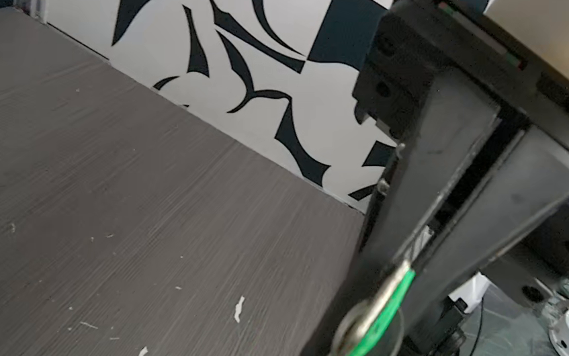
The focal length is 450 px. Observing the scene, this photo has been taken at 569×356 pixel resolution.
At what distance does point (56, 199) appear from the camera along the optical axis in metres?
0.59

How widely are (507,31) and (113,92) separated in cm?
73.2

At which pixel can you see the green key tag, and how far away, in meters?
[377,326], 0.093 meters

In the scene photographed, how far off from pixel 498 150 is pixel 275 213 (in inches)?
23.23

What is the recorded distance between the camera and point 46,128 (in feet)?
2.19

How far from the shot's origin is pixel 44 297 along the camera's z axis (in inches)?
19.61

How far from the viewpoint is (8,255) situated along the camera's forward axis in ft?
1.70

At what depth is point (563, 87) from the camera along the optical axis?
11.7cm

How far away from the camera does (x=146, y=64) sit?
88.0 centimetres

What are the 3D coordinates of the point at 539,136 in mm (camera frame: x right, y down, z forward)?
(67, -10, 107)

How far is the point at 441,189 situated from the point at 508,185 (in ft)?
0.06

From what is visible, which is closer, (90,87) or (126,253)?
(126,253)

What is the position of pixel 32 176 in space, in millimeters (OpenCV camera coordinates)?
(-285, -3, 601)

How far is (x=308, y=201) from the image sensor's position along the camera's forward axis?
74.6cm

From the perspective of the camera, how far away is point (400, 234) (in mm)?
104

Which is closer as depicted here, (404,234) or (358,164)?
(404,234)

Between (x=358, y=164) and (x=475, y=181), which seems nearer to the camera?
(x=475, y=181)

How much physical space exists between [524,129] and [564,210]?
1.40 inches
